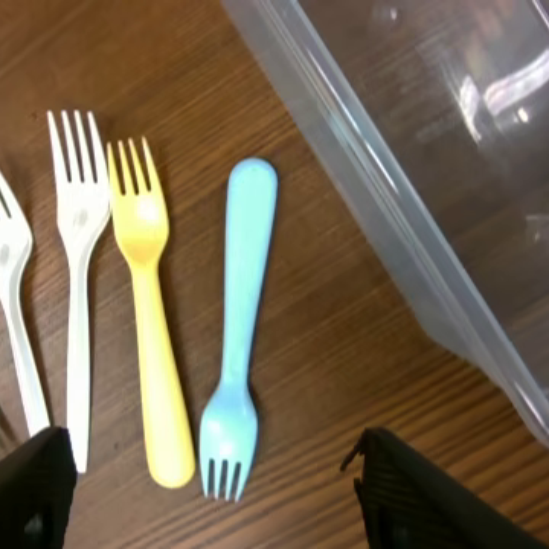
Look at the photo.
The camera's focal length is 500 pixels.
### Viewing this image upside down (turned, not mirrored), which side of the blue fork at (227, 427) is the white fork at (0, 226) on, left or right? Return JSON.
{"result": "right"}

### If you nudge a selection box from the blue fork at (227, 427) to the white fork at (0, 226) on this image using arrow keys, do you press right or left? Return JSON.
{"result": "left"}

